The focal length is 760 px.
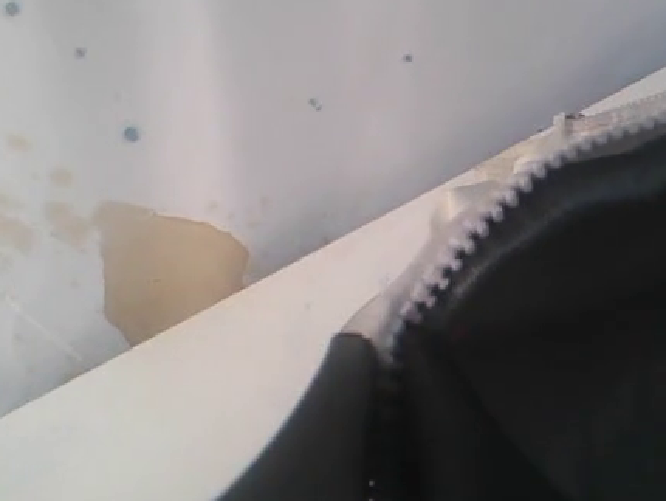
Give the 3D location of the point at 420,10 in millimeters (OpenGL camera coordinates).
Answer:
(61, 167, -515)

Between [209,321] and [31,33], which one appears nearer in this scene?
[31,33]

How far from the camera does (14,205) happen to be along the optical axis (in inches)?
20.42

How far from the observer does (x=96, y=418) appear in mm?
590

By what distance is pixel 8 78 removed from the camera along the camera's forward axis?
1.525ft

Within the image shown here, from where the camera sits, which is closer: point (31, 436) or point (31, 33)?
point (31, 33)

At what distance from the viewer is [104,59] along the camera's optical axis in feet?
1.55

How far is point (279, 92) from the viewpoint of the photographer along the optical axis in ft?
1.71

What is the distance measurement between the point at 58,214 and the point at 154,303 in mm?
109

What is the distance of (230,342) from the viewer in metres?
0.59

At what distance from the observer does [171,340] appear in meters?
0.62

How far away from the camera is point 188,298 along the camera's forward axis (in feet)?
2.01

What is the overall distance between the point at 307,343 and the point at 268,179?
12.3 cm

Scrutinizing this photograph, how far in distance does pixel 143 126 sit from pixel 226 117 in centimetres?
5.5

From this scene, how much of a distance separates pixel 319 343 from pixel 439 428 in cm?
46.4

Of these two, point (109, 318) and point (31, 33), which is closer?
point (31, 33)

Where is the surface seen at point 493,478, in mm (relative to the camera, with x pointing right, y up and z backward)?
(16, -23, -79)

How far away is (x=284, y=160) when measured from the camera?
0.56m

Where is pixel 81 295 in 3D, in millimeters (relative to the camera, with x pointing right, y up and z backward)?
(-183, -32, -579)

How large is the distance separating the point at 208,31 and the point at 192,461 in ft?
0.91

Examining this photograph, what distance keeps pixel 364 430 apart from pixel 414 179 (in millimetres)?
531
